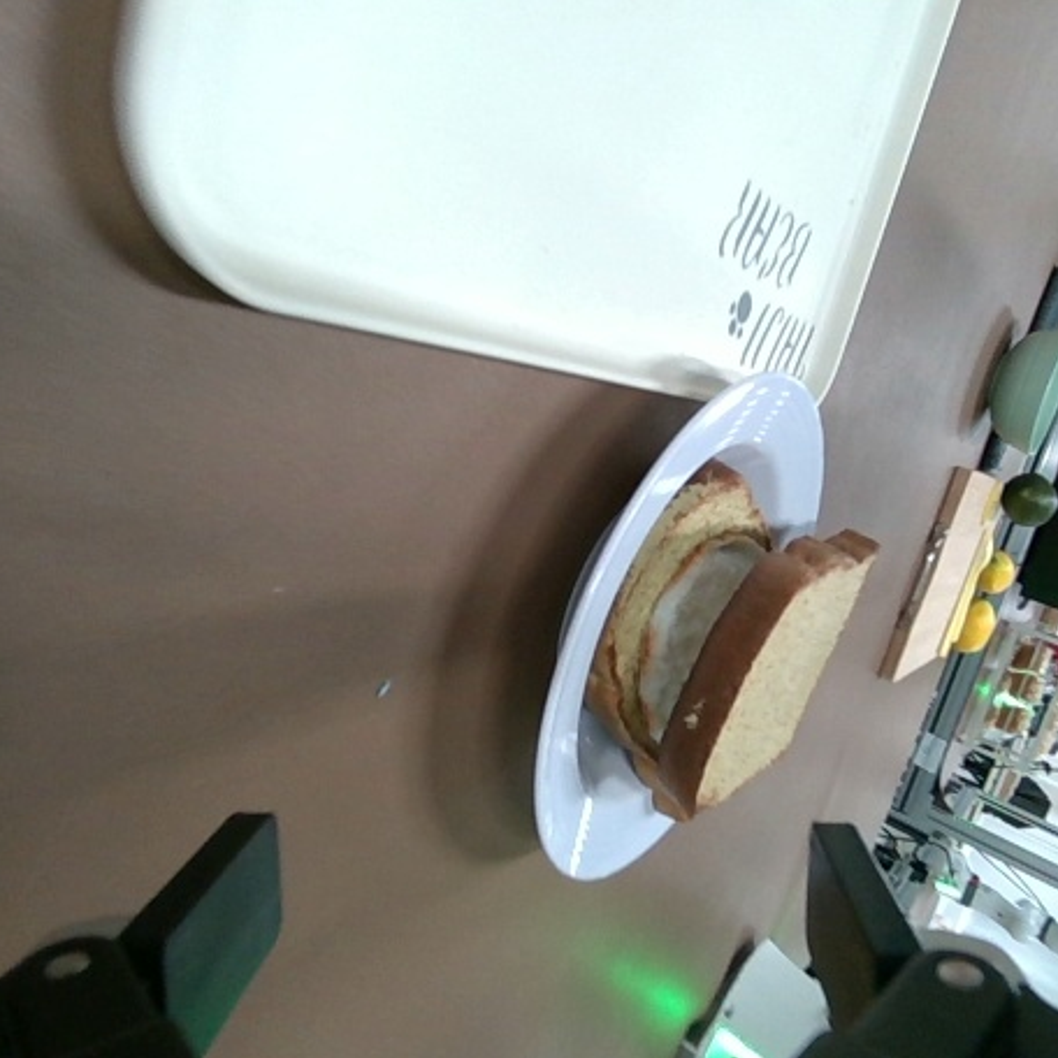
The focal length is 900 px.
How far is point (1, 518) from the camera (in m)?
0.157
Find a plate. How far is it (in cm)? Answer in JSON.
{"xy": [762, 425], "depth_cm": 35.6}
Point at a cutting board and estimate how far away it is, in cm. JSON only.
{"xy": [961, 539], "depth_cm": 97.4}
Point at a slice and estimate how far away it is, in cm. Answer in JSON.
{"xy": [766, 650], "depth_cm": 31.1}
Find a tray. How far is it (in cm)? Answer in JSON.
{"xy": [618, 170], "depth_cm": 26.9}
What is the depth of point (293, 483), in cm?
20.9
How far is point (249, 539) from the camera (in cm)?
20.4
